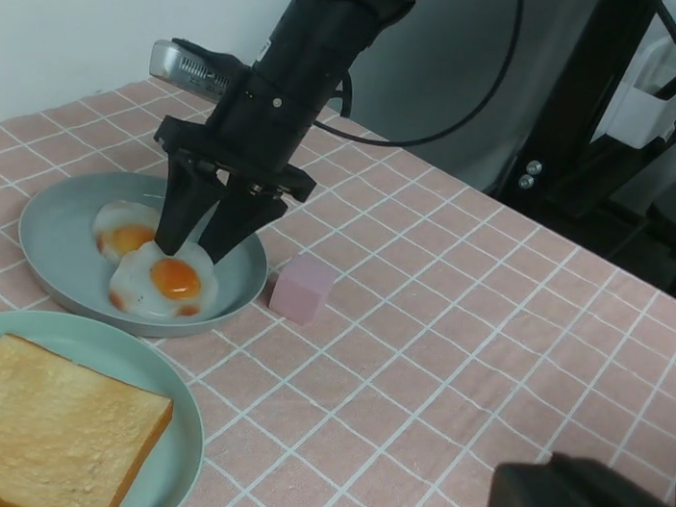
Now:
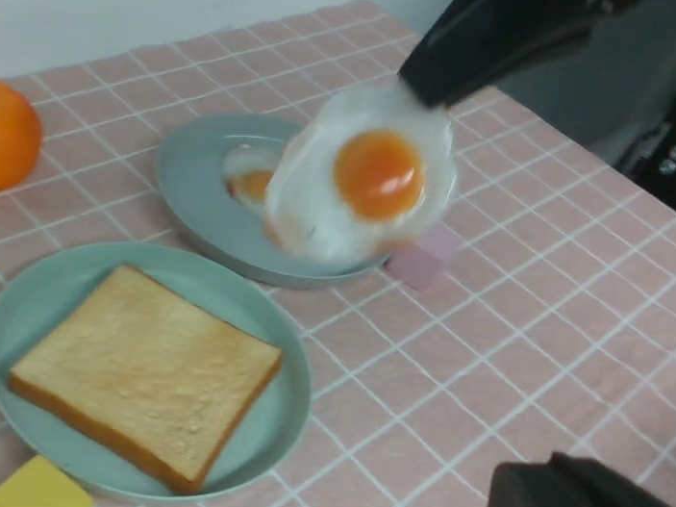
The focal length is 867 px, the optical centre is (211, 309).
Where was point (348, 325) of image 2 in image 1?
[236, 366]
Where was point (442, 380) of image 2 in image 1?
[331, 408]
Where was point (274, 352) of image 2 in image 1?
[164, 402]
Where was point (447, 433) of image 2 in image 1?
[339, 458]
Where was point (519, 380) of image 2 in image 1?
[403, 398]
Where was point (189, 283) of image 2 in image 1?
[74, 344]
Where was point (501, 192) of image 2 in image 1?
[372, 222]
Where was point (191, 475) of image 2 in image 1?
out of view
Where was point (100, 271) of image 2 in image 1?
out of view
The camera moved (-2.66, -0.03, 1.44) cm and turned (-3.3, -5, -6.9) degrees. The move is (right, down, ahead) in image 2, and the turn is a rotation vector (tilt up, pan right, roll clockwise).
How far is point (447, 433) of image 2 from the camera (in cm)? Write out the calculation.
Match in image 1: (339, 458)
Lens distortion: small
Without the rotation = (339, 458) rotated by (3.3, 5, 6.9) degrees = (400, 428)
Disparity in x = 400 − 447 = -47 px
Pixels from centre = 400 − 211 = 189 px
Depth = (focal length × move right − pixels from centre × move ahead) ÷ disparity = (867 × (-2.66) − 189 × 1.44) ÷ (-47) = (-2306.22 − 272.16) ÷ (-47) = -2578.38 ÷ (-47) = 54.9 cm
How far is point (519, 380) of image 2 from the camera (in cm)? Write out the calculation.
Match in image 1: (403, 398)
Lens distortion: small
Without the rotation = (403, 398) rotated by (3.3, 5, 6.9) degrees = (473, 377)
Disparity in x = 473 − 519 = -46 px
Pixels from centre = 473 − 211 = 262 px
Depth = (focal length × move right − pixels from centre × move ahead) ÷ disparity = (867 × (-2.66) − 262 × 1.44) ÷ (-46) = (-2306.22 − 377.28) ÷ (-46) = -2683.5 ÷ (-46) = 58.3 cm
